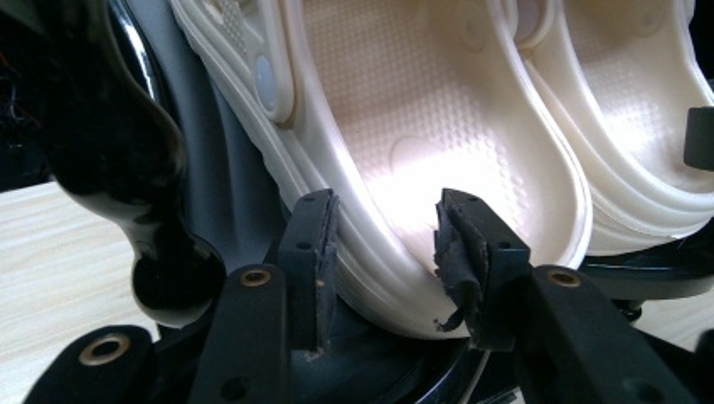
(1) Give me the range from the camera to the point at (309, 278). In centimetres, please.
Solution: Approx. 7.5 cm
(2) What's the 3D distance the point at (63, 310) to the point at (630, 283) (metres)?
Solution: Approx. 0.348 m
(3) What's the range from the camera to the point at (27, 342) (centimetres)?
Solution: Approx. 24.1 cm
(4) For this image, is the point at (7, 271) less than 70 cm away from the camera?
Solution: Yes
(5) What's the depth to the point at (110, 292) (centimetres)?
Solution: Approx. 27.2 cm
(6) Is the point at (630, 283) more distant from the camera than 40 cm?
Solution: No
